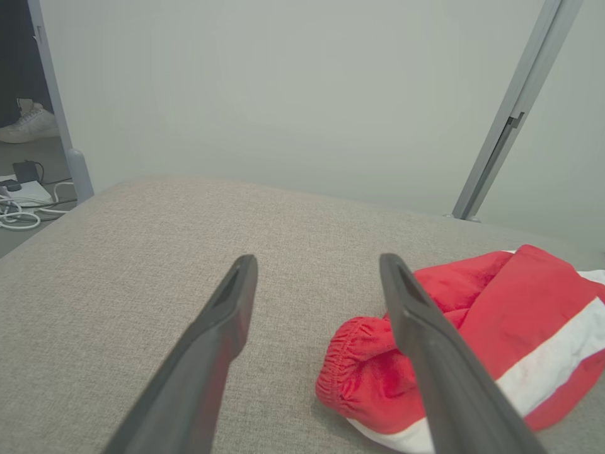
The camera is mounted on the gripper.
Say whether the white shoe seen at (x=27, y=123) sits closer to the lens than pixel (x=69, y=19) does.
Nope.

Can you measure pixel (x=455, y=313) to pixel (x=564, y=37)?
Estimated: 67.8 cm.

Depth to pixel (x=564, y=37), please.
The depth is 54.8 cm.

